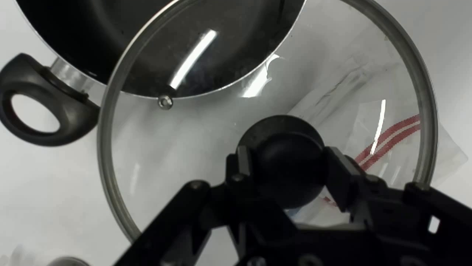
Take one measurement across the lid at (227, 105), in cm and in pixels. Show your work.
Actual size: about 24.9 cm
Edges: (98, 131), (425, 68)
Apparent size = sqrt((425 - 98)^2 + (131 - 68)^2) = 333 px
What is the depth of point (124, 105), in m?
0.341
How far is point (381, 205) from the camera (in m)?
0.100
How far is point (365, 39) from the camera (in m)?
0.347
